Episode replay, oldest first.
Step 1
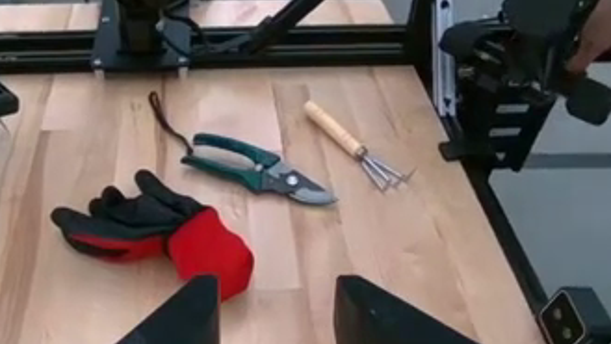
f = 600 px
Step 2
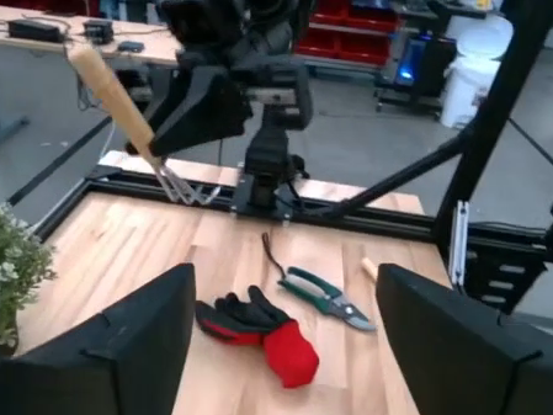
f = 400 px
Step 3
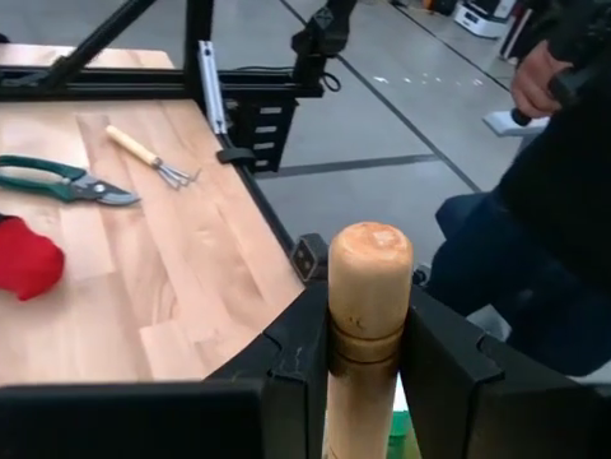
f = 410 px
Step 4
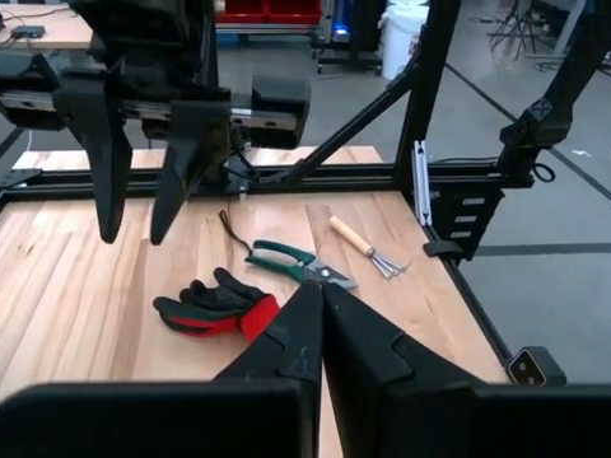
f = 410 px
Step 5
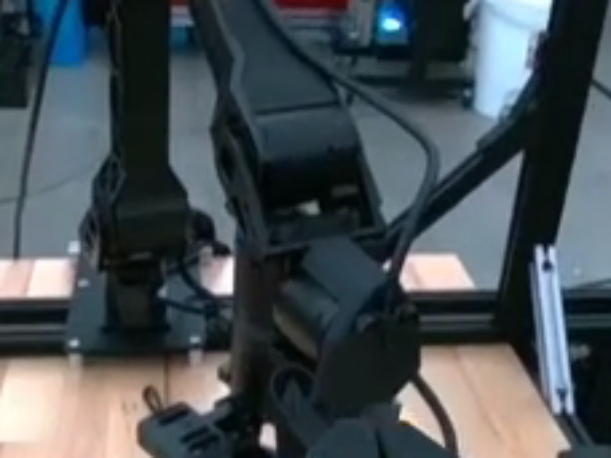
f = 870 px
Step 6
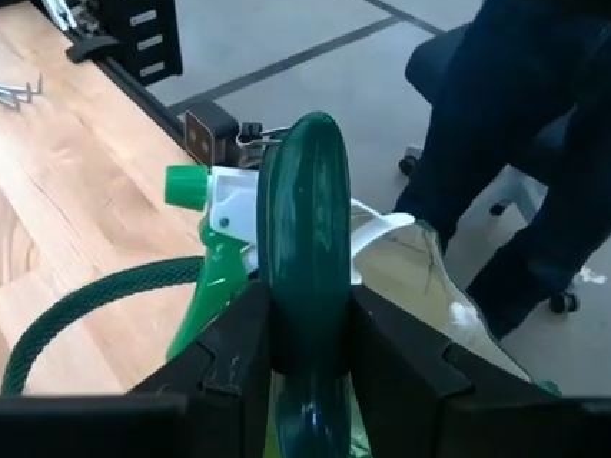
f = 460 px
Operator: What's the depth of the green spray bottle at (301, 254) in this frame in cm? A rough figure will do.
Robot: 10 cm
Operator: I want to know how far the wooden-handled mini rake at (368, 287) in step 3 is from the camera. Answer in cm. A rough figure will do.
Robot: 8 cm
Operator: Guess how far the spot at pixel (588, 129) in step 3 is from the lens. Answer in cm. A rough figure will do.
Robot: 56 cm
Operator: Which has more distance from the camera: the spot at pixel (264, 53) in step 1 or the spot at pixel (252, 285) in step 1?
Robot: the spot at pixel (264, 53) in step 1
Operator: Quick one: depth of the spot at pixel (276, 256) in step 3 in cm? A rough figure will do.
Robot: 55 cm
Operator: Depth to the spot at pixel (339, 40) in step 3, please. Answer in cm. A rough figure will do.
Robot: 79 cm
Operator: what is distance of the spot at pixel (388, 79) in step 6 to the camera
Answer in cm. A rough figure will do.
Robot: 207 cm
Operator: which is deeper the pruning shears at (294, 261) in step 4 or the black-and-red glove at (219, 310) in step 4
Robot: the pruning shears
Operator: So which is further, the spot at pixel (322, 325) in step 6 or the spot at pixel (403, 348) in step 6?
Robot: the spot at pixel (322, 325) in step 6
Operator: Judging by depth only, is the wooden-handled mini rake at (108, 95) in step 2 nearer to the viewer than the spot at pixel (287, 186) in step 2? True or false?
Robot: true
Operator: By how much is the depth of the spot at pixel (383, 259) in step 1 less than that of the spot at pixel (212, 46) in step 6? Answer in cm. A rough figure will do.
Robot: 158 cm
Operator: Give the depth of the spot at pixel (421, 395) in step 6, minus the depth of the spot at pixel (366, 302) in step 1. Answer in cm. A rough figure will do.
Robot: -3 cm
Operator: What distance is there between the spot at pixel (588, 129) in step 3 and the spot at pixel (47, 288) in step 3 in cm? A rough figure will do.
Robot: 70 cm
